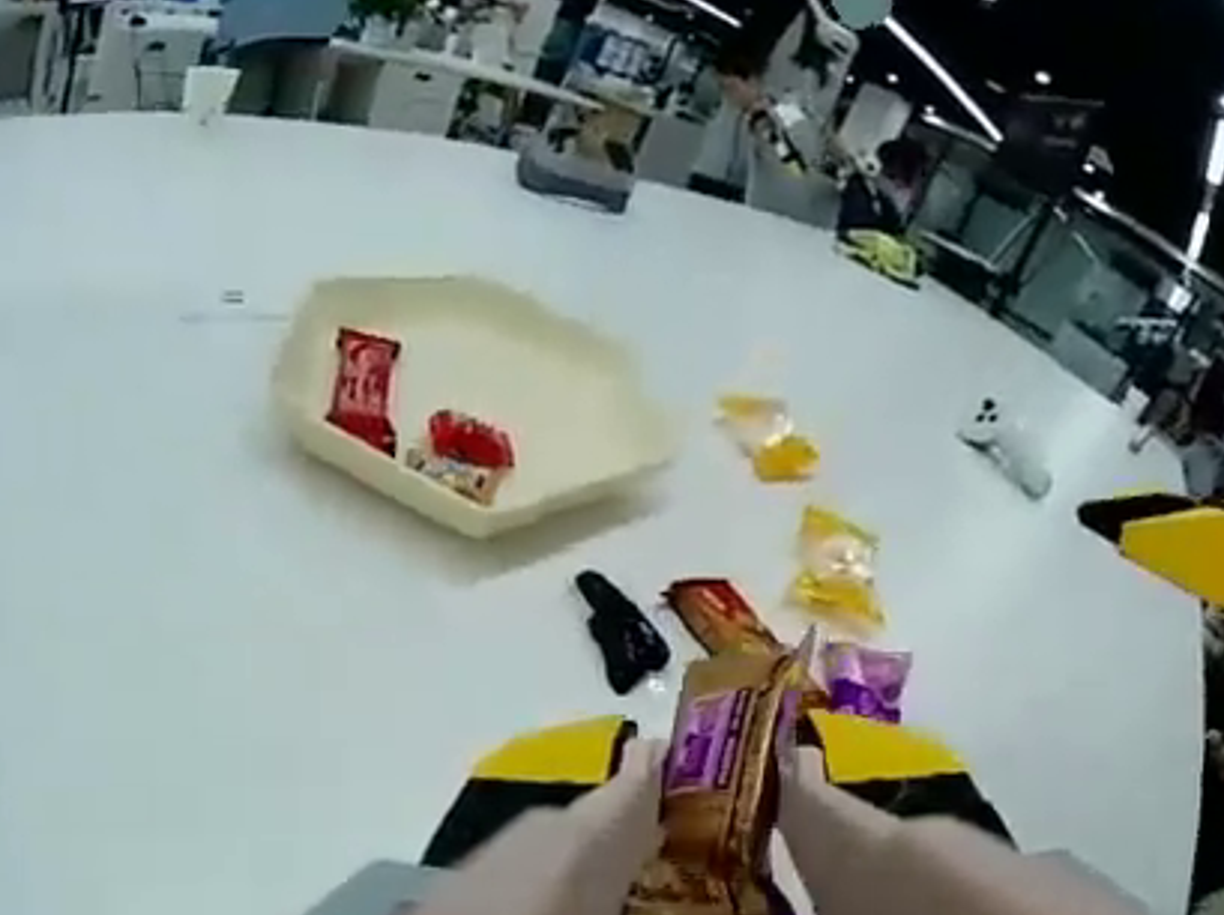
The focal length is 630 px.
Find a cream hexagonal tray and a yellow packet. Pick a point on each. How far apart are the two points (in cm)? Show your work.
Cream hexagonal tray: pixel (492, 357), depth ≈ 36.5 cm
Yellow packet: pixel (758, 420), depth ≈ 41.7 cm
Difference in the image plane ≈ 16.8 cm
Depth difference = 41.7 - 36.5 = 5.2 cm
Total distance = sqrt(difference in the image plane^2 + depth difference^2) = sqrt(16.8^2 + 5.2^2) = 17.6 cm
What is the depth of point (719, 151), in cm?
157.4
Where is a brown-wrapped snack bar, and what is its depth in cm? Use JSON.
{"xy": [704, 898], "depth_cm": 8.9}
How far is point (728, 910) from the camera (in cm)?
8.6
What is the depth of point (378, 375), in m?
0.281
